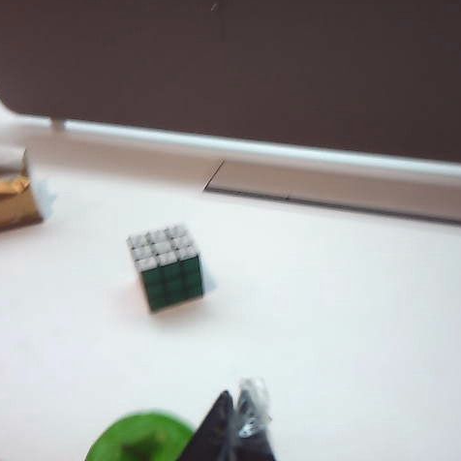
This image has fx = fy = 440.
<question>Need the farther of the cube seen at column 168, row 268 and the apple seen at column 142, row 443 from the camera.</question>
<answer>the cube</answer>
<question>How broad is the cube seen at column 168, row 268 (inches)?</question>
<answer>about 2.3 in</answer>
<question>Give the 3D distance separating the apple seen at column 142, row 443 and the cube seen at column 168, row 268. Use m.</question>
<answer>about 0.178 m</answer>
